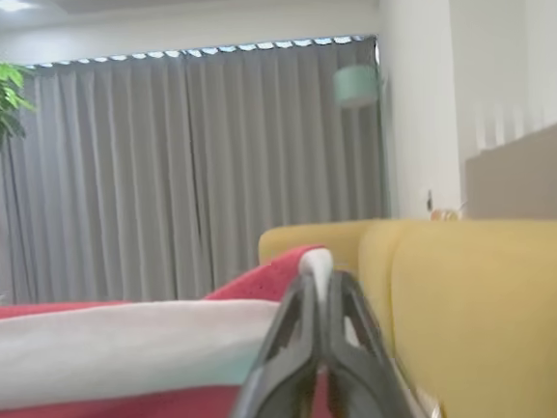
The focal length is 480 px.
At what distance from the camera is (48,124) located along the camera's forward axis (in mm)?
4044

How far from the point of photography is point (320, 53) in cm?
393.0

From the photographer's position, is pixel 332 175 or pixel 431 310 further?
pixel 332 175

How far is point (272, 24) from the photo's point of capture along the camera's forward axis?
3.935 meters

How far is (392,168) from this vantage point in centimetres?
344.1

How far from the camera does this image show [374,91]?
10.824 ft

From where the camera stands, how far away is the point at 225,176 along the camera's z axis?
3921mm

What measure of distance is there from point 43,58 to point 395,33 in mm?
2807

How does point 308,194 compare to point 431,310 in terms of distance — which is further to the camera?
point 308,194

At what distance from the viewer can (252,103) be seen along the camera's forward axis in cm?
393.8

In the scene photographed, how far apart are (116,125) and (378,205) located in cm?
220.6

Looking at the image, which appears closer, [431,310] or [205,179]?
[431,310]

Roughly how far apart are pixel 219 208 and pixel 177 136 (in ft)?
2.177

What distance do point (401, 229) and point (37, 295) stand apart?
3237mm

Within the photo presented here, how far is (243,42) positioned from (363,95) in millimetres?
1209

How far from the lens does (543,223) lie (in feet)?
2.364

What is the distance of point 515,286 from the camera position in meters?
0.552

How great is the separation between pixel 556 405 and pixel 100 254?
3926 mm

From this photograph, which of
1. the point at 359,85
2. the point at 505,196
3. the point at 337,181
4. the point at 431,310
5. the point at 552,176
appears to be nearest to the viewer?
the point at 431,310

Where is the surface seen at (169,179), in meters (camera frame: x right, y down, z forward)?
(-0.871, -0.235, 3.949)

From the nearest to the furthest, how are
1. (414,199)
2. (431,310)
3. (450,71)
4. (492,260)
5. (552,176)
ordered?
1. (492,260)
2. (431,310)
3. (552,176)
4. (450,71)
5. (414,199)

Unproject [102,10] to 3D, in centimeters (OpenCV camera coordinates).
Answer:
(-133.1, -151.0, 385.9)

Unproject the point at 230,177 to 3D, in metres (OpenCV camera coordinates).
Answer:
(-0.384, -0.252, 3.919)
